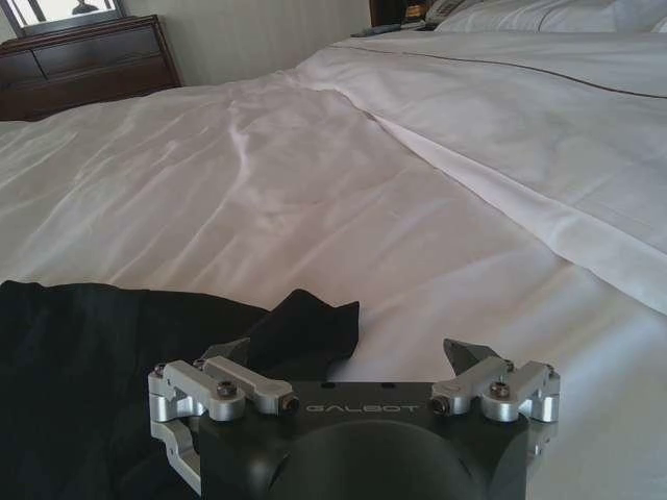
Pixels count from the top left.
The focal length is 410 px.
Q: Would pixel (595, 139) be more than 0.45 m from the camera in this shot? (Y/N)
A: N
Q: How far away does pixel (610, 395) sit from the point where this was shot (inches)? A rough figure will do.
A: 8 in
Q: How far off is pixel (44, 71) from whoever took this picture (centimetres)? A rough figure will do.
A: 242 cm
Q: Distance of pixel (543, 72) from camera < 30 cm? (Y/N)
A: N
